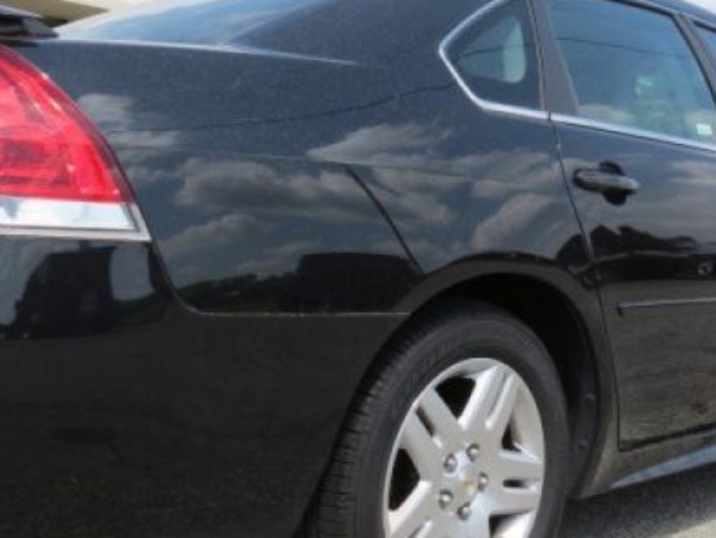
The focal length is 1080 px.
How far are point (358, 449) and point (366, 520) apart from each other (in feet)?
0.45

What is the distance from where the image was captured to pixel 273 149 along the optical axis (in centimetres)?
200

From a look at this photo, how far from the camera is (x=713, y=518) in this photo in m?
3.35

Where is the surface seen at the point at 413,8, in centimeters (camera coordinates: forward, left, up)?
(246, -13, 60)

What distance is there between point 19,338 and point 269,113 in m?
0.64

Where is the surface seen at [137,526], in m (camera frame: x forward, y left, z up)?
(1.90, 0.39, -0.45)

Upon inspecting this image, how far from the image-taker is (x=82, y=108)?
183 centimetres

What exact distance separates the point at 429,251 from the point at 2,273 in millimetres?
847

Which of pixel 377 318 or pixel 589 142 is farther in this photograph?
pixel 589 142

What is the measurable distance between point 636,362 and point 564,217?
0.46 meters

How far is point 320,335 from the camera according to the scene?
201cm

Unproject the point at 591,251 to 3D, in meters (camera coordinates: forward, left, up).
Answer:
(2.53, -0.54, 0.04)

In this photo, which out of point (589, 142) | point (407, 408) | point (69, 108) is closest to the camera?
point (69, 108)

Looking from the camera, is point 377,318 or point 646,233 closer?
point 377,318

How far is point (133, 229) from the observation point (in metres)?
1.81

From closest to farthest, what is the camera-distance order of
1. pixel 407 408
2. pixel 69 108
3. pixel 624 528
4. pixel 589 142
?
pixel 69 108, pixel 407 408, pixel 589 142, pixel 624 528

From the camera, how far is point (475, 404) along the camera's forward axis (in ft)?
7.57

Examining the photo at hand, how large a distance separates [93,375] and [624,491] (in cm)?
232

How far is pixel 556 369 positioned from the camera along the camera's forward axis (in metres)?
2.59

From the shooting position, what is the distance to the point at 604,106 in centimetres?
283

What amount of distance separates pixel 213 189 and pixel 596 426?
1.21 metres

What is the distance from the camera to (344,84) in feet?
7.18

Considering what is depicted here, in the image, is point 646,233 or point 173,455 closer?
point 173,455
